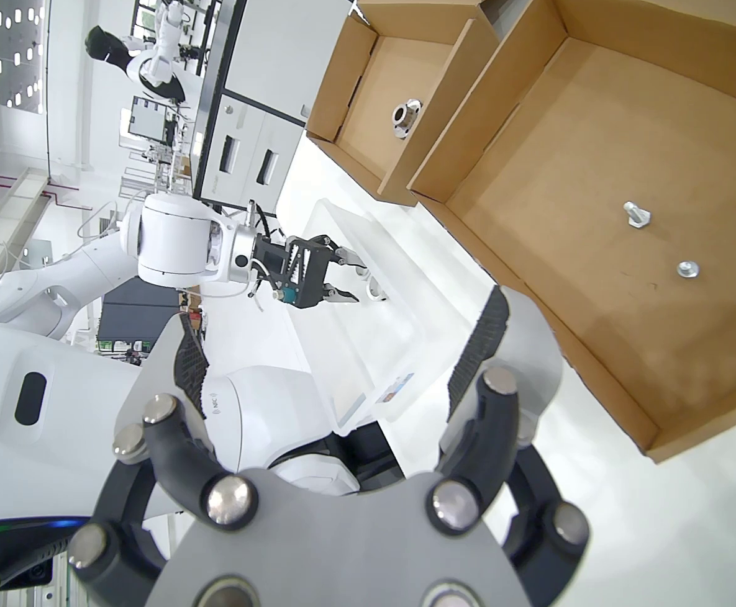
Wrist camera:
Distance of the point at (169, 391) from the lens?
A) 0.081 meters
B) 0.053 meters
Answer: A)
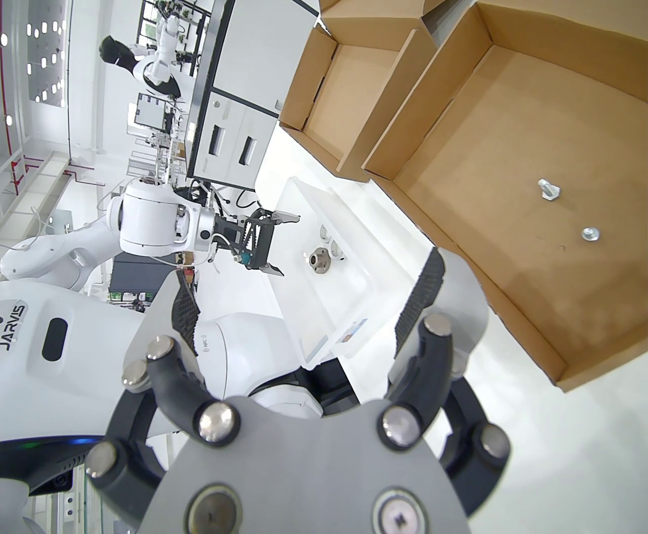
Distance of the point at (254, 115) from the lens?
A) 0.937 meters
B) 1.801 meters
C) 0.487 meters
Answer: A)
